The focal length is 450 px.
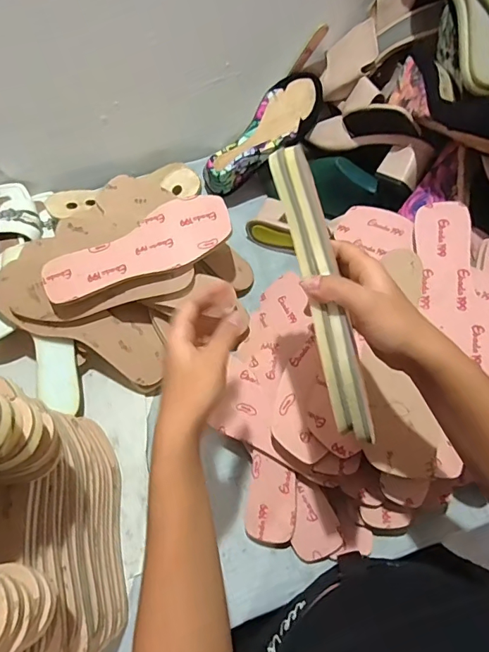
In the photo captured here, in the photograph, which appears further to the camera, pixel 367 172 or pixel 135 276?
pixel 367 172

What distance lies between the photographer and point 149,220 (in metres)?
0.570

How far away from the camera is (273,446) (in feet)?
1.693

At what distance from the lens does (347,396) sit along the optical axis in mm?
328

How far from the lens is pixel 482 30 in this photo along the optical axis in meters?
0.501

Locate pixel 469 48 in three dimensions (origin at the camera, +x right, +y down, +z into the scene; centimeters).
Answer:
(25.7, -31.7, 50.9)

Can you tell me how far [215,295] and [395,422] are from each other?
0.227m

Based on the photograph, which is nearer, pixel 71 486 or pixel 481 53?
pixel 71 486

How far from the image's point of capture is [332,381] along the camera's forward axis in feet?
1.074

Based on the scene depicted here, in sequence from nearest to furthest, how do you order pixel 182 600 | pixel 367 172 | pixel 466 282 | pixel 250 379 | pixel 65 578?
pixel 182 600
pixel 65 578
pixel 466 282
pixel 250 379
pixel 367 172

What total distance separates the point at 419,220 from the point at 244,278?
25.6cm

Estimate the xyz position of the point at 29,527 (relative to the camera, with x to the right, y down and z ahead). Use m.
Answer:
(-0.175, 0.164, 0.363)

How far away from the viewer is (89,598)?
16.41 inches

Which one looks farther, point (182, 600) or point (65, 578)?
point (65, 578)

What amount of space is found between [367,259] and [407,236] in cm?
22.8

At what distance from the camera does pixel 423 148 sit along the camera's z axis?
22.99 inches

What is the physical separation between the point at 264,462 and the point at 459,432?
9.75 inches

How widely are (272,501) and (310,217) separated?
335 millimetres

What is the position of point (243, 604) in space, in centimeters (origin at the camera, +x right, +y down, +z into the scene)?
(-0.1, 30.7, 49.1)

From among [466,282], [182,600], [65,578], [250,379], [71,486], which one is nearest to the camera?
[182,600]

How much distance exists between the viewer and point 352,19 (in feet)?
2.241

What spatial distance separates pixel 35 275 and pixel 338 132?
46.9cm

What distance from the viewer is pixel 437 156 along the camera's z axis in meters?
0.589
